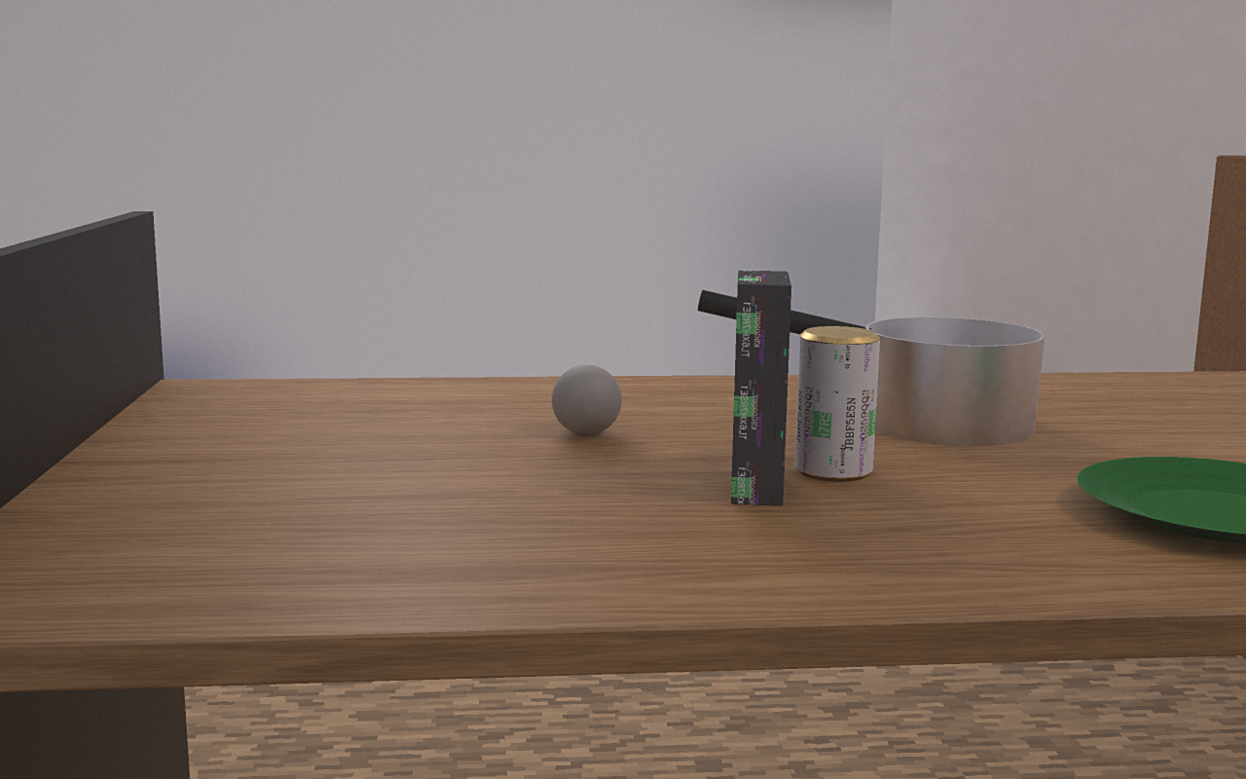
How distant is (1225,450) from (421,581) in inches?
30.67

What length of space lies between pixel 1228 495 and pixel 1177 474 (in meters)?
0.044

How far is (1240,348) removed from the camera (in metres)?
2.918

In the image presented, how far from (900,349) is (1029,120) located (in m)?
4.349

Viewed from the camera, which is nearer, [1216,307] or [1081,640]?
[1081,640]

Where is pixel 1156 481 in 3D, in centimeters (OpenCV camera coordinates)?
(43.9, 7.6, 105.8)

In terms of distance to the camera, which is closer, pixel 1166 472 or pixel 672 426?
pixel 1166 472

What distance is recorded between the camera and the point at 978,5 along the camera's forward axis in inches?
214.53

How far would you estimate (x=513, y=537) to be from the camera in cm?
92.7

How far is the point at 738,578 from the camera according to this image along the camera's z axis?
849 millimetres

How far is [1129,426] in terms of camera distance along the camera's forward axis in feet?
4.209

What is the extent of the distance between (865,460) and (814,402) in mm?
66

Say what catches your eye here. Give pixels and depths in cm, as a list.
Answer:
- pot (942,376): 118.6 cm
- ball (586,399): 118.5 cm

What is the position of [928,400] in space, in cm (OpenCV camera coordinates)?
(28.4, 1.0, 119.6)

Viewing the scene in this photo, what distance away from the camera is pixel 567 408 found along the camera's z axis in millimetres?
1191

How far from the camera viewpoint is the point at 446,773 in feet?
7.781

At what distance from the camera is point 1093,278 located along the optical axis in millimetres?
4904

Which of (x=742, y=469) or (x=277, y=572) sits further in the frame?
(x=742, y=469)
